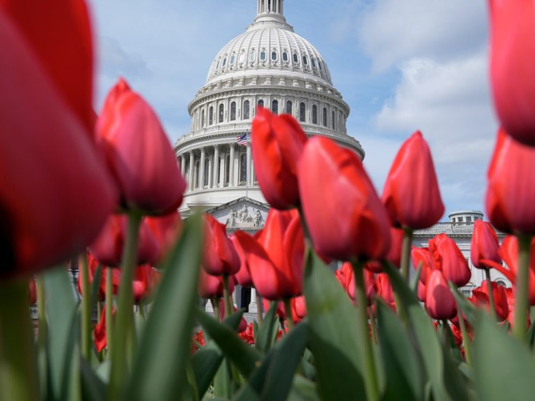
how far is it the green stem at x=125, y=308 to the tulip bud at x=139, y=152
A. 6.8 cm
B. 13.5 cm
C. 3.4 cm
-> A
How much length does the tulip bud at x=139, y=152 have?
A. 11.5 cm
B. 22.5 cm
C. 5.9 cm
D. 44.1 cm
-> C
